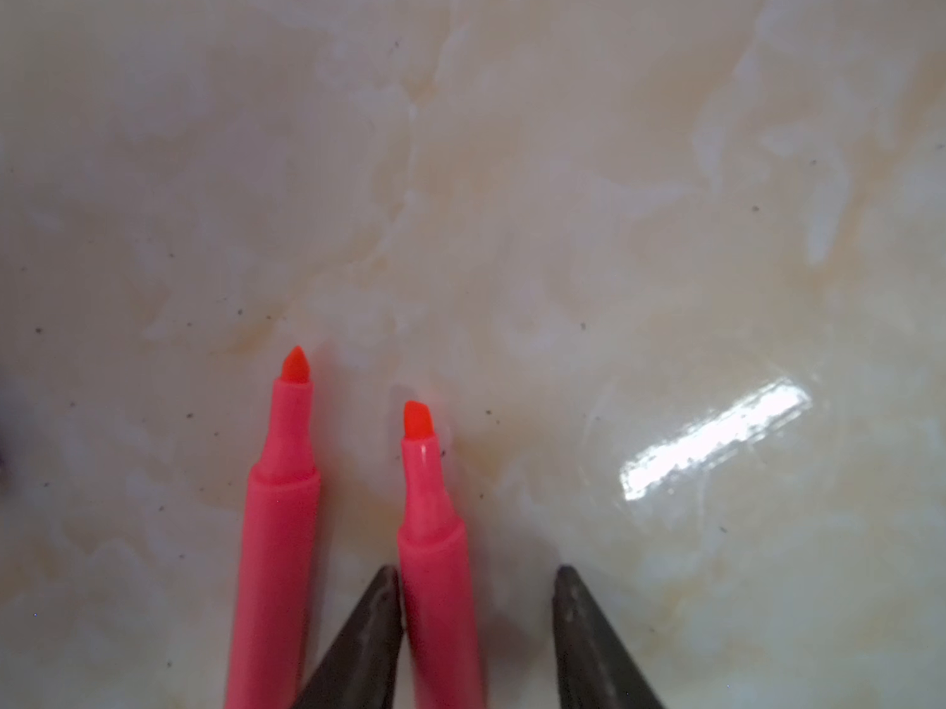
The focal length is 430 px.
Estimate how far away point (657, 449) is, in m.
0.093
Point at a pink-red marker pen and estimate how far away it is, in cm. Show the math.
Location: (432, 540)
Edges: (400, 570), (468, 562)
Apparent size = √((468 − 400)² + (570 − 562)²) = 68 px
Physical size ≈ 1.5 cm
Distance from the camera = focal length × physical size ÷ apparent size = 430 × 1.5 ÷ 68 = 9.5 cm
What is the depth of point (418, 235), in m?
0.093
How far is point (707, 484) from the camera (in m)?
0.092
